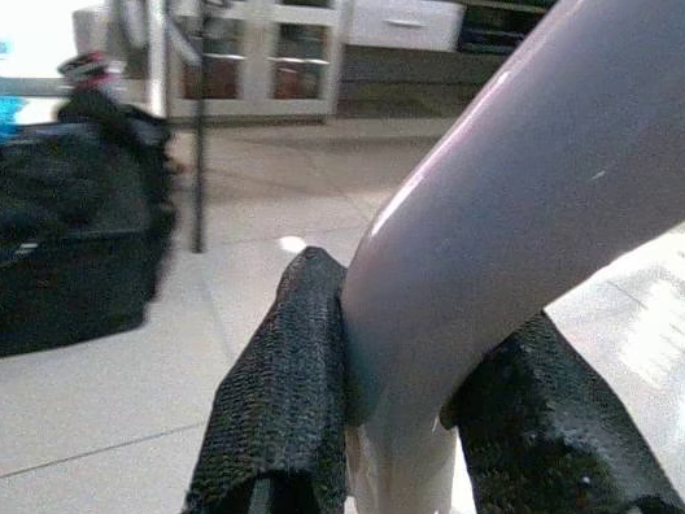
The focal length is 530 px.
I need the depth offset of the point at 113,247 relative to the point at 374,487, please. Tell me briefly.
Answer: The point at 113,247 is 82.6 cm farther back.
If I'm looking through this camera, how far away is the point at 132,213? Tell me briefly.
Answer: It's about 96.8 cm away.
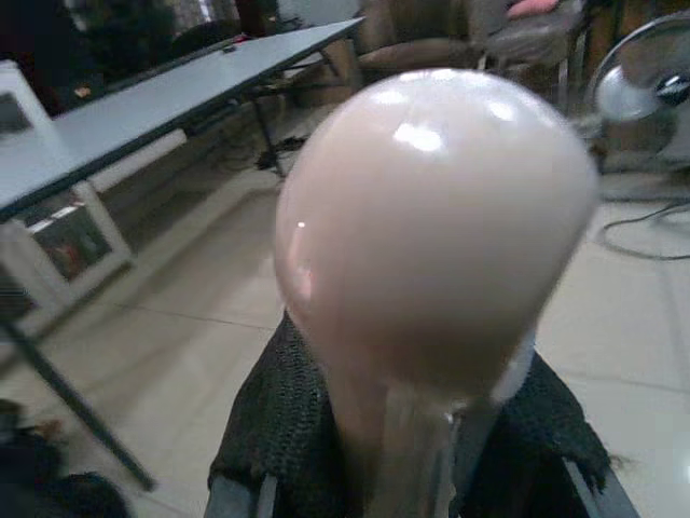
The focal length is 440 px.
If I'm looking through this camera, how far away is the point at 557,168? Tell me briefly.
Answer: It's about 5.7 cm away.
